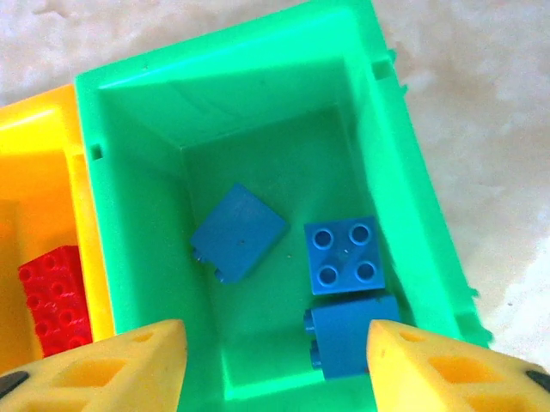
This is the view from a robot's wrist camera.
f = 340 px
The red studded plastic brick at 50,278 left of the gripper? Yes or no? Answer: Yes.
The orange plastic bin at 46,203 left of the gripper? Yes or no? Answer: Yes.
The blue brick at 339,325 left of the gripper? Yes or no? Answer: No.
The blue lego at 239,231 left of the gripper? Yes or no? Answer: Yes.
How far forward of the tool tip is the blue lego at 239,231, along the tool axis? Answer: Approximately 7.4 centimeters.
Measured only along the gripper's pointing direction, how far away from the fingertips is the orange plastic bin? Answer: Approximately 12.9 centimeters.
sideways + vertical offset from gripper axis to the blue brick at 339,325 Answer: Right: 2.8 centimeters and down: 4.1 centimeters.
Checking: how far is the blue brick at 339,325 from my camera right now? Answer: Approximately 15.3 centimeters.
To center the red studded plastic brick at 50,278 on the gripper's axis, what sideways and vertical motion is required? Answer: Left: 12.8 centimeters and down: 4.6 centimeters.
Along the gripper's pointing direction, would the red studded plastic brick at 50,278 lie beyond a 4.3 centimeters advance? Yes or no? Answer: Yes.
